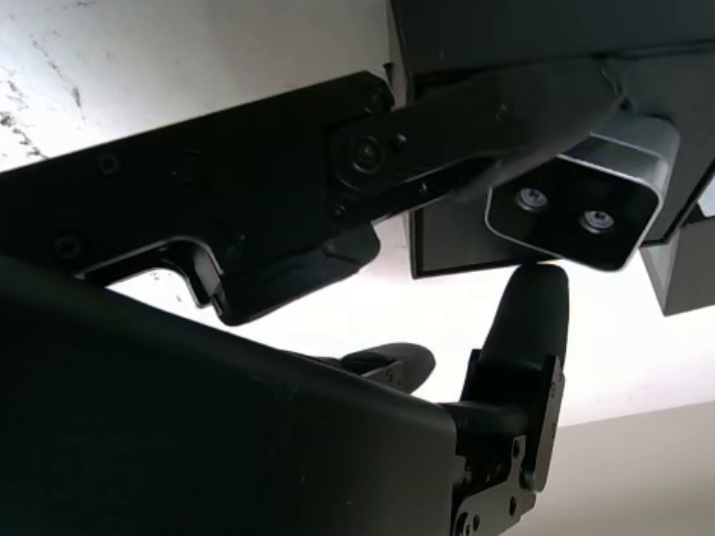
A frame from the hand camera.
1. Pick the farther one: the spot at pixel 516,208 or the spot at pixel 415,93.
the spot at pixel 516,208
2. How far is the spot at pixel 337,66 from me, looking through this camera?
0.162 m
3. Give the depth of the spot at pixel 679,310 relative to the camera.
0.251 m
4. If I'm looking through this camera, how far away is the spot at pixel 20,163?
0.187 m
5. Report the depth value at the spot at pixel 261,88.
0.167 m
